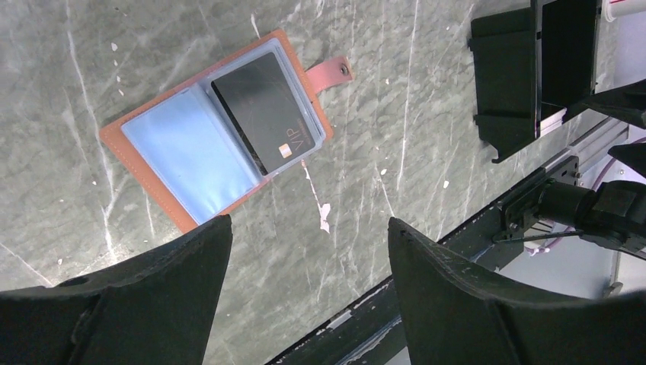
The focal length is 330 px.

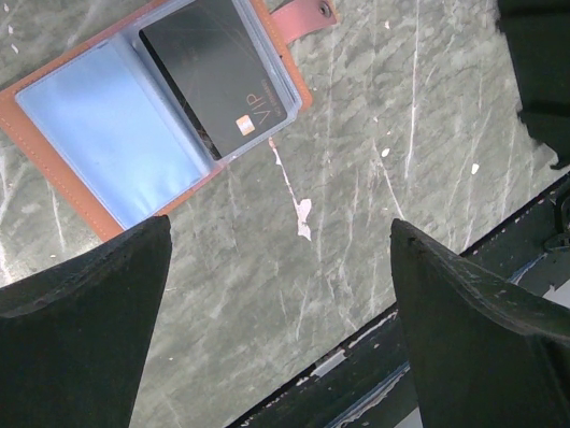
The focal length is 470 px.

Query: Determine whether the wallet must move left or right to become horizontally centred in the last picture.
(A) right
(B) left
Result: (A) right
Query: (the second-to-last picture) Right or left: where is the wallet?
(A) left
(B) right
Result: (A) left
